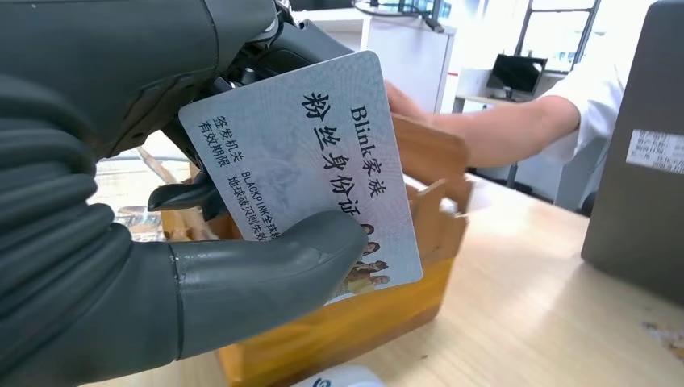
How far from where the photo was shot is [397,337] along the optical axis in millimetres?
232

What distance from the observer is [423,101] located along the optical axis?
600 millimetres
